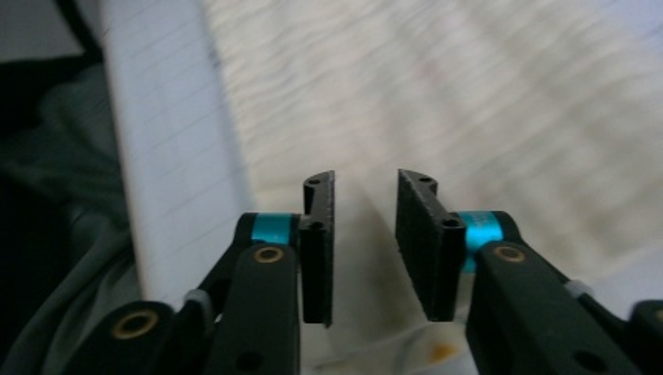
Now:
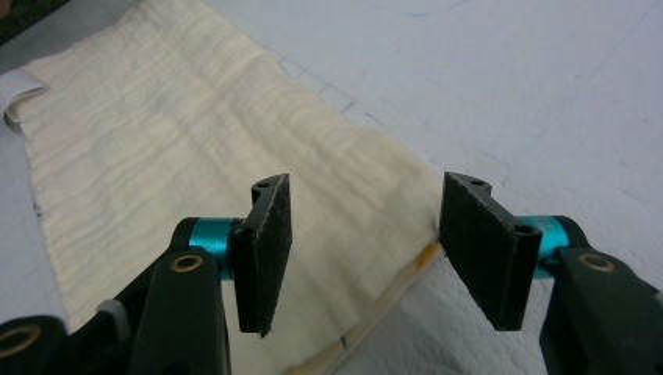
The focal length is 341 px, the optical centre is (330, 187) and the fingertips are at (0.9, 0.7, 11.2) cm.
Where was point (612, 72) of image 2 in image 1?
out of view
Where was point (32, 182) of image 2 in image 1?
[210, 26]
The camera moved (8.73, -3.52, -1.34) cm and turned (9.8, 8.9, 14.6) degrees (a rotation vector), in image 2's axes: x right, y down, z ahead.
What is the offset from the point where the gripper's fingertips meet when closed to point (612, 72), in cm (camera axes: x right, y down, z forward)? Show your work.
Same point in image 1: out of view, so can't triangulate
Depth by eye ≈ 13.6 cm
Right of the camera = (x - centre x) × depth / focal length = (612 - 330) × 13.6 / 341 = 11.2 cm
Down from the camera = (y - centre y) × depth / focal length = (72 - 187) × 13.6 / 341 = -4.6 cm
Offset = (right, down, depth) - fingertips = (11.2, -4.6, 13.6) - (0.9, 0.7, 11.2) = (10.3, -5.3, 2.4) cm
Between the fingers? no
